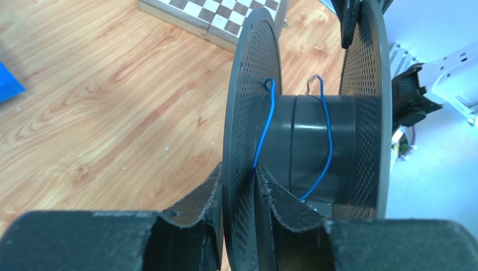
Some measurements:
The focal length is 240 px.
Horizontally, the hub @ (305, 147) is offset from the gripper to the right.
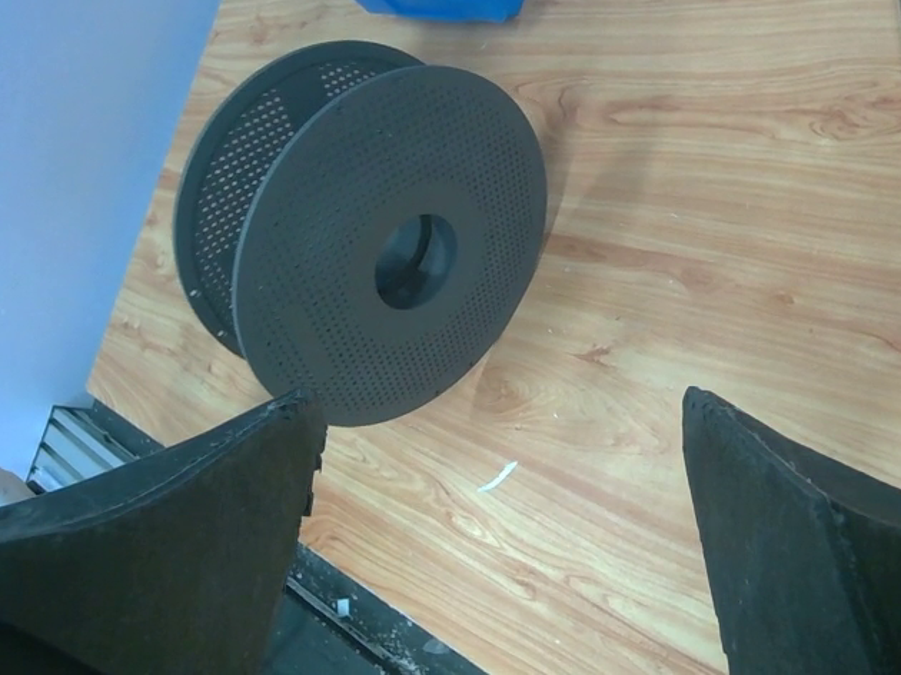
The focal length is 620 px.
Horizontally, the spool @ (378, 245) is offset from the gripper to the left.
